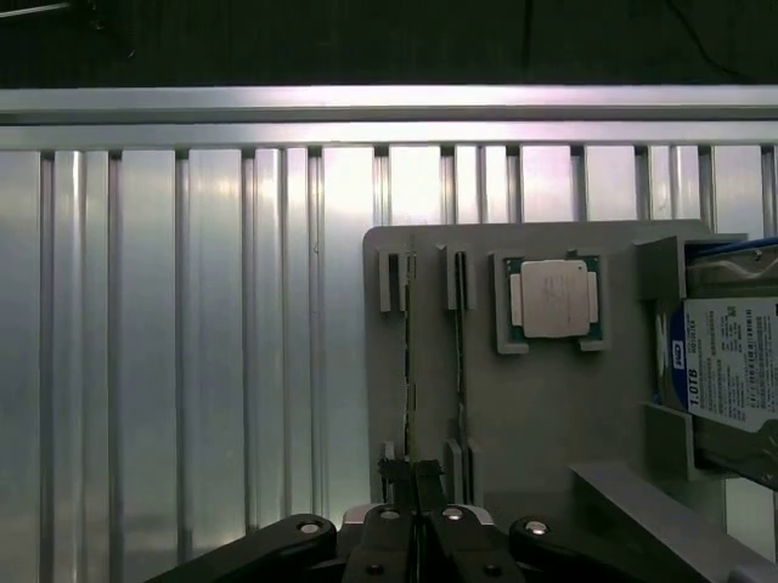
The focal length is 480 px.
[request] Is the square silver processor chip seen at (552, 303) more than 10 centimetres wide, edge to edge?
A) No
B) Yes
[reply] A
